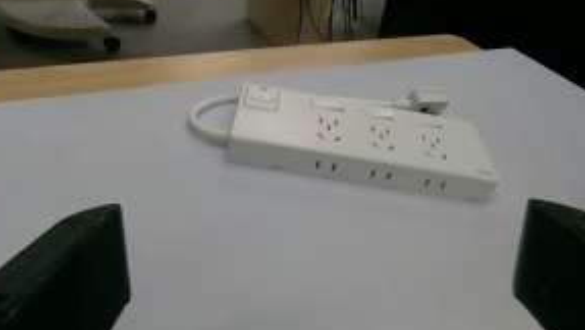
Determine whether the strip at pixel (363, 139) is positioned at a distance of less than 20 cm from the camera. Return a boolean.
false
closer to camera: point (347, 53) or point (321, 76)?
point (321, 76)
Figure out whether point (443, 237) or point (92, 17) is nearer the camera.
point (443, 237)
So how far away from us is point (553, 296) in this picture?
about 8.5 cm
the depth at point (439, 129)?
about 39.4 cm
Tell me the distance from the camera to point (54, 147).
about 32.4 cm
